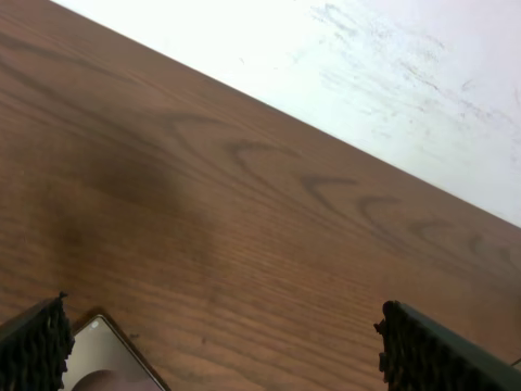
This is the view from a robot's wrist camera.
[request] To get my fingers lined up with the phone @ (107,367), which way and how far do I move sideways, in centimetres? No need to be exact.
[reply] Seen from the wrist camera, the phone @ (107,367) is offset from the fingertips by 10 cm to the left.
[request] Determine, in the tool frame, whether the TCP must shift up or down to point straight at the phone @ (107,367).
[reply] In the gripper frame, pointing straight at the phone @ (107,367) requires the gripper to move down.
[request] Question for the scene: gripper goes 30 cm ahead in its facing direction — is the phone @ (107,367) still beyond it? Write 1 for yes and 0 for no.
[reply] 0
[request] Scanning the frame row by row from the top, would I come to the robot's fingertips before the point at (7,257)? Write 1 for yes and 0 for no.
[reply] 0.
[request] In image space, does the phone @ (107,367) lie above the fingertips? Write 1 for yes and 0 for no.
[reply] 0.
